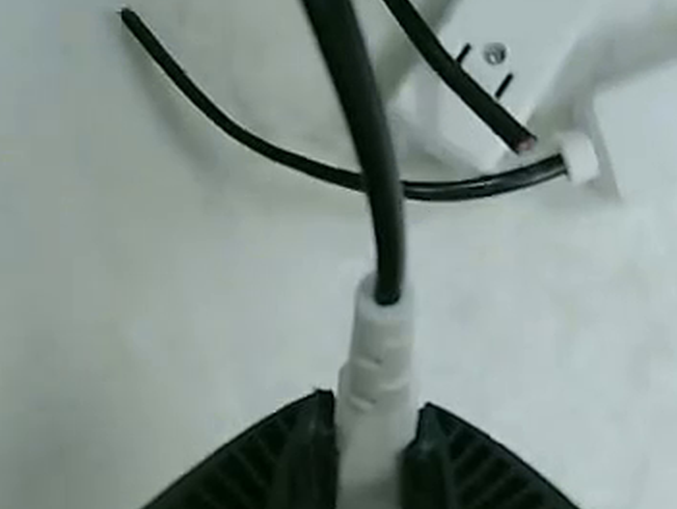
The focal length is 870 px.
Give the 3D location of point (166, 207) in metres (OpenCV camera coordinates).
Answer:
(-0.046, -0.012, 0.238)

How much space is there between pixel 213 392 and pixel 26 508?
59 mm

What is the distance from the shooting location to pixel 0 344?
24.1 centimetres

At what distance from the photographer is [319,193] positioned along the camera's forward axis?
0.234 metres

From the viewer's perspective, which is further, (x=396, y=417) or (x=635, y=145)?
(x=635, y=145)

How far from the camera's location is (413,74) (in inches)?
8.49

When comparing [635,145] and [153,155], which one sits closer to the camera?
[635,145]

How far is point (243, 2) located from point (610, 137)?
10.3 centimetres

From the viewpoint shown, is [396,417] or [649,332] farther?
[649,332]

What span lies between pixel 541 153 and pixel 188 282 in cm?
9.9

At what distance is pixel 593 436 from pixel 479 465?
114mm

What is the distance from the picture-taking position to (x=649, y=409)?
0.724ft

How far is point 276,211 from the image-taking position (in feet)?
0.770

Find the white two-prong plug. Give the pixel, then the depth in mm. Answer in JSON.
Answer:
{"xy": [375, 375], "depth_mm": 122}

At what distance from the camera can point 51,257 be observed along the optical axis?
241 millimetres

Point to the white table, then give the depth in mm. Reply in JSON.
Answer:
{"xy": [33, 280], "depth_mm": 241}

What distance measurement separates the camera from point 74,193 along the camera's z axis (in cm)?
24.1

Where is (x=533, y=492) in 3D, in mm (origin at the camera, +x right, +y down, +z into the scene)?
(25, 31, 110)

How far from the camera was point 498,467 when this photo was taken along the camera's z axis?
11.7cm
